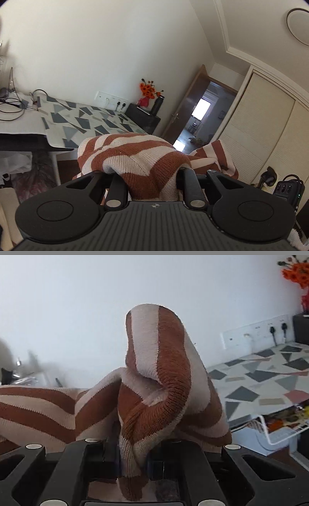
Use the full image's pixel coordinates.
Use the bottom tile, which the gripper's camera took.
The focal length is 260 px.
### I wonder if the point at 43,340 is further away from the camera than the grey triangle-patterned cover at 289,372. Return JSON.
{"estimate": true}

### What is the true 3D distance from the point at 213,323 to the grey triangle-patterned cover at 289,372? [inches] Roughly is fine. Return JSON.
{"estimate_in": 19}

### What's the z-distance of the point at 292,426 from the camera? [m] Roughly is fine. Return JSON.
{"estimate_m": 0.90}

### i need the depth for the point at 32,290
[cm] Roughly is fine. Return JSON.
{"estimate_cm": 120}

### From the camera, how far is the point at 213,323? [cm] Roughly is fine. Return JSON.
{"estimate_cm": 134}

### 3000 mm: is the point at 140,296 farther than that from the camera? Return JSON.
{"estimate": false}

